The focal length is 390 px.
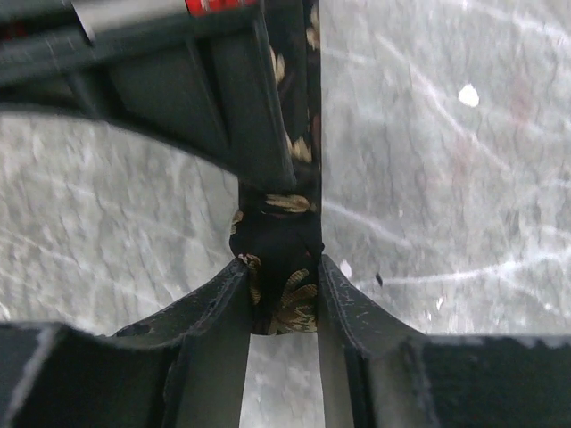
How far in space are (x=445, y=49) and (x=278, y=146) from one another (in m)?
0.107

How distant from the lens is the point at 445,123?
188 mm

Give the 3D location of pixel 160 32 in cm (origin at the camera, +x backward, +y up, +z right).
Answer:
(-11.1, 5.2, -3.6)

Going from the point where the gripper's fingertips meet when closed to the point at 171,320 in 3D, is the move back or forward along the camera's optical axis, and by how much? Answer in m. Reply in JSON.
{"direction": "back", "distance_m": 0.067}

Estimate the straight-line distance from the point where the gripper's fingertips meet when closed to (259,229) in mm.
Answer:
28

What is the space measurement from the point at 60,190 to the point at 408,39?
0.641ft

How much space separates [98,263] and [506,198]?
20.3 cm

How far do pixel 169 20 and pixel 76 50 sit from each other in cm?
3.0

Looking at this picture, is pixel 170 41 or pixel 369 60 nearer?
pixel 170 41

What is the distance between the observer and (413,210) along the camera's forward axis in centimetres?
18.4

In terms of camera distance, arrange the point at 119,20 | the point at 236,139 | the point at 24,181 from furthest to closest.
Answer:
the point at 24,181 > the point at 236,139 > the point at 119,20

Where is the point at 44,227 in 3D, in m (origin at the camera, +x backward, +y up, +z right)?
(-0.200, -0.007, -0.123)

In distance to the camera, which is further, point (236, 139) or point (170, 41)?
point (236, 139)

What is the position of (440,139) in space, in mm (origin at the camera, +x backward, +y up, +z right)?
(-187, 37, 77)

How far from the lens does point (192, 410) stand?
67mm

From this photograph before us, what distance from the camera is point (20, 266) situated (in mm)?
199

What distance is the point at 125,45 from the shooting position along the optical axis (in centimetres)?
11.3

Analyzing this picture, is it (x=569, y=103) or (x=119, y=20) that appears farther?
(x=569, y=103)

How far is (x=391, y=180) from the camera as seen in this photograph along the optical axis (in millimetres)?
187

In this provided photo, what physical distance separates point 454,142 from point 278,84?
0.090m

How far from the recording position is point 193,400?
0.218ft

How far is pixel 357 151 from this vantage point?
190 mm

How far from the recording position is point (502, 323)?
17.4cm

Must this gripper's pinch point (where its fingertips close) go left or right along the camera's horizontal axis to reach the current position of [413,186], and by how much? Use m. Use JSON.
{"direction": "right", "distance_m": 0.062}

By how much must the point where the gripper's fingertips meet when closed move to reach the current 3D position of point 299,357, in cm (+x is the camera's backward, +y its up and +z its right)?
(-3.1, -4.9, 0.6)

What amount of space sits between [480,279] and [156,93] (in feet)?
0.529

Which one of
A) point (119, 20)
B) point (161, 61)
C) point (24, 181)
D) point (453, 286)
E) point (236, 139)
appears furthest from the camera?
point (24, 181)
